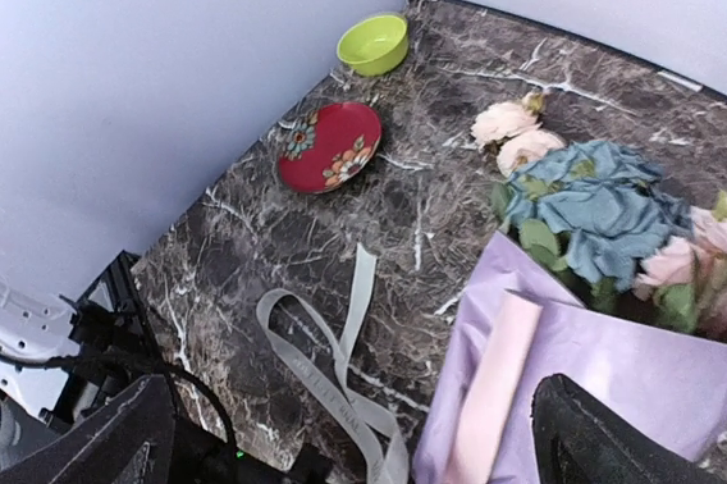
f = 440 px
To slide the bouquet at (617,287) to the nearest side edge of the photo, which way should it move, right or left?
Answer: Right.
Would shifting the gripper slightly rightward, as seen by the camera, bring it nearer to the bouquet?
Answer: Yes.
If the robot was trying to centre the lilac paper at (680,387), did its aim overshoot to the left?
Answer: Yes.
